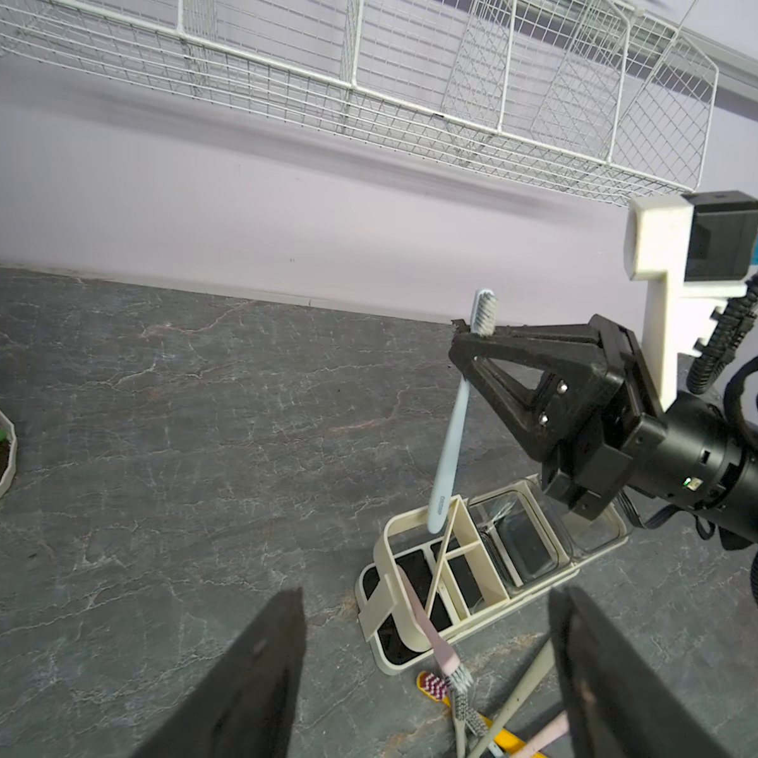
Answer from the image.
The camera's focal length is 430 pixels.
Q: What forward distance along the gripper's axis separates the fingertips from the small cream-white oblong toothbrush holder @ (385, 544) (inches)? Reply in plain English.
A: To be level with the small cream-white oblong toothbrush holder @ (385, 544), the gripper must still advance 6.1 in.
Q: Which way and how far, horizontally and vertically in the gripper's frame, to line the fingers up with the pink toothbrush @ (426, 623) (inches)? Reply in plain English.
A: Aligning the claw with the pink toothbrush @ (426, 623) in gripper coordinates takes 0.1 in right and 6.3 in down.
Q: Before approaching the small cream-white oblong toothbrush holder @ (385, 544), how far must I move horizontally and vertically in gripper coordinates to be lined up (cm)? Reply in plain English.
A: The alignment correction needed for the small cream-white oblong toothbrush holder @ (385, 544) in gripper coordinates is 2.5 cm left and 14.7 cm down.
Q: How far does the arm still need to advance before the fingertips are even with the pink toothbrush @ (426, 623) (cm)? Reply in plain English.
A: To be level with the pink toothbrush @ (426, 623), the gripper must still advance 10.8 cm.
